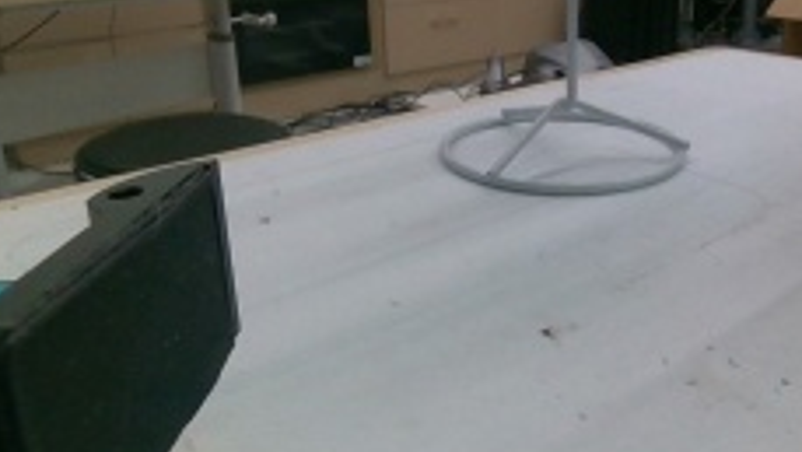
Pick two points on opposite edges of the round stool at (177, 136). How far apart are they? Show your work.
Physical span ≈ 29.0 cm
Endpoints: (75, 157), (268, 119)
Span in pixels = √((268 - 75)² + (157 - 119)²) = 197 px
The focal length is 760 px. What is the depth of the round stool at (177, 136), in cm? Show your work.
Distance = focal length · physical span / span in pixels = 760 · 29.0 / 197 = 111.9 cm
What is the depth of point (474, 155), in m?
0.422
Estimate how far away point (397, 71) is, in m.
3.021
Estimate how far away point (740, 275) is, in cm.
28.9
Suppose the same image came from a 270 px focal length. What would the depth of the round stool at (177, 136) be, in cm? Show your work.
Distance = focal length · physical span / span in pixels = 270 · 29.0 / 197 = 39.7 cm
